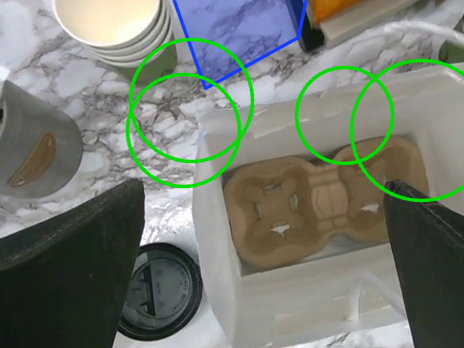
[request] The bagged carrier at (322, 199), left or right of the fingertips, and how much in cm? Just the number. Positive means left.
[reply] -4.8
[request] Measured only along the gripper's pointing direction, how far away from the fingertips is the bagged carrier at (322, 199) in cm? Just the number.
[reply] 14.6
